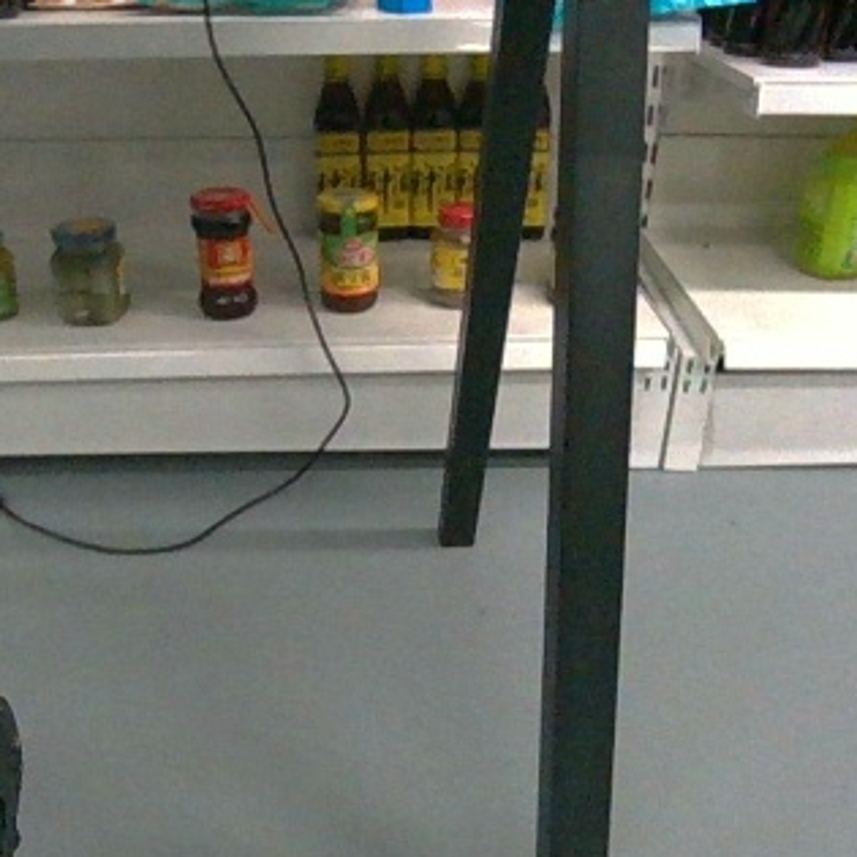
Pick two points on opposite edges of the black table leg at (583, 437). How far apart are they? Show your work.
True span ≈ 4.0 cm
Endpoints: (554, 436), (631, 439)
Apparent span = √((631 − 554)² + (439 − 436)²) = 77 px
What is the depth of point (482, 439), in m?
1.029
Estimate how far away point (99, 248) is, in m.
1.183
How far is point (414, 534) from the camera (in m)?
1.167
